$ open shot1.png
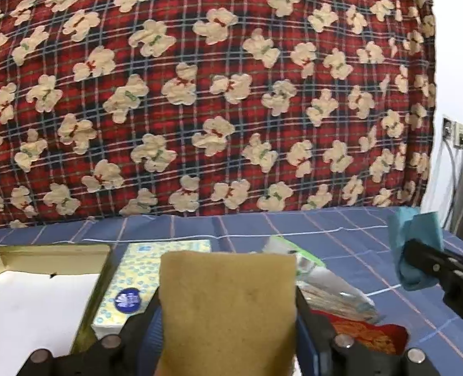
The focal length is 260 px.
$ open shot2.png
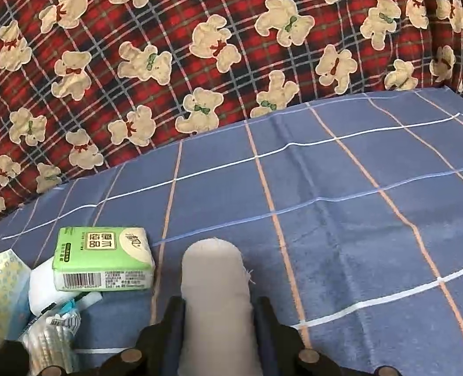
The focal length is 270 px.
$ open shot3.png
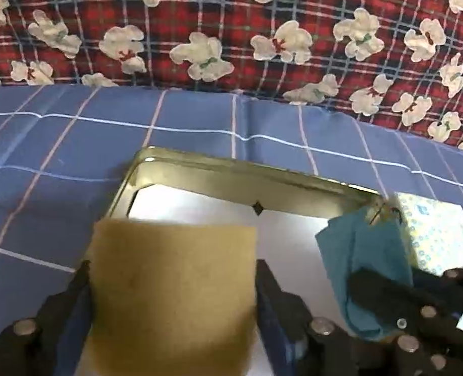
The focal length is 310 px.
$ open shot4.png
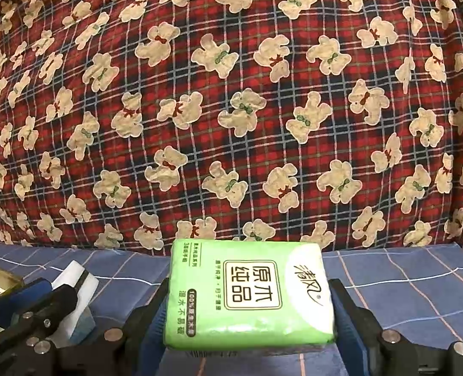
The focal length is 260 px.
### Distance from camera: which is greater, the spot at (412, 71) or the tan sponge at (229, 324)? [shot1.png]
The spot at (412, 71)

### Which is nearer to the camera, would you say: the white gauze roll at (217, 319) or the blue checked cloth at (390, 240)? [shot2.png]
The white gauze roll

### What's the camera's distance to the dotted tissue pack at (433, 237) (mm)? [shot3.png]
201 mm

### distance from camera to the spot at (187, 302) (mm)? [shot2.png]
108 mm

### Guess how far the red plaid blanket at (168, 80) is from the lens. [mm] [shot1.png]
401 mm

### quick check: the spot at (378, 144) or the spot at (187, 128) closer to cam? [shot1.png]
The spot at (187, 128)

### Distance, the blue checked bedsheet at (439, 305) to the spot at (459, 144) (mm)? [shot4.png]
312 mm

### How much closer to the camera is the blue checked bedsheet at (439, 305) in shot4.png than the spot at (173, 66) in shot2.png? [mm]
100 mm

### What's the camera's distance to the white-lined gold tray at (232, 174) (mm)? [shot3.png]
232 mm

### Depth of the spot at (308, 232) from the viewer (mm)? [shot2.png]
176 mm

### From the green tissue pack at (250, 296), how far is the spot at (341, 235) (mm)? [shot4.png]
374 mm

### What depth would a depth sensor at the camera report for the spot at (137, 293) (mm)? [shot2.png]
171 mm

